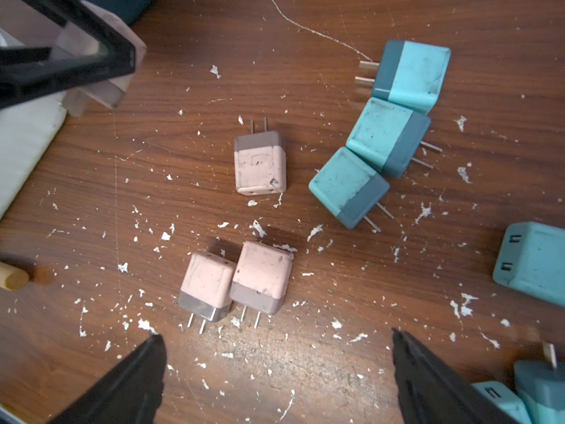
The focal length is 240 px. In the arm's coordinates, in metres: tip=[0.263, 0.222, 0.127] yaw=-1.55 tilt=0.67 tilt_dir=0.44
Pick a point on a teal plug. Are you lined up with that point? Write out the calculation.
Teal plug: at (348, 186)
Where the gripper would land if lowered straight down: (310, 297)
Error right in the image ≈ 0.034 m
Error up in the image ≈ 0.080 m
Image right, in the arm's axes = (cos(yaw), sin(yaw)) = (cos(-1.55), sin(-1.55)) = (0.021, -1.000)
Image up, in the arm's axes = (-sin(yaw), cos(yaw)) = (1.000, 0.021)
Move = error right × image right + error up × image up = 0.034 × (0.021, -1.000) + 0.080 × (1.000, 0.021) = (0.081, -0.032) m
New position = tip + move = (0.263, 0.222) + (0.081, -0.032) = (0.344, 0.190) m
Length of the move = √(0.081² + (-0.032)²) = 0.087 m
Lined up (within 0.02 m)? 0.087 ≥ 0.02, so no
